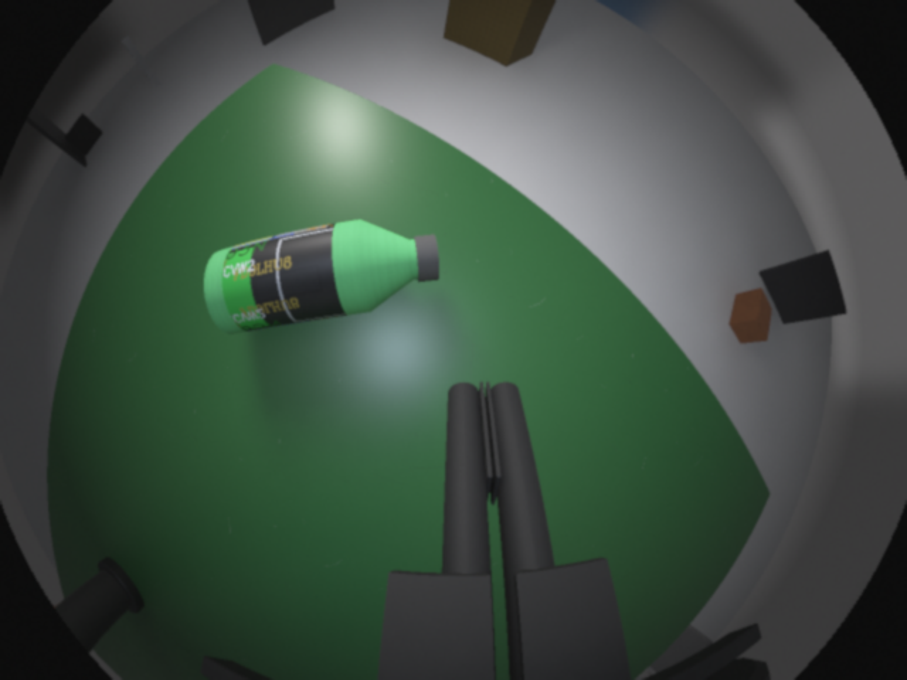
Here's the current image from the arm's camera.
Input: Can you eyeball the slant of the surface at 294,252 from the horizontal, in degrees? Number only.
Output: 9
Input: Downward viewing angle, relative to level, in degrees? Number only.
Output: 81
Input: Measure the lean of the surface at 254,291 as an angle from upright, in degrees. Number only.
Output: 64
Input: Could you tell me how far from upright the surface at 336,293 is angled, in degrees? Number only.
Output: 43
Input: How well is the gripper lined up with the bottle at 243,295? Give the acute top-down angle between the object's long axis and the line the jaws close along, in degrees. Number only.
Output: 8
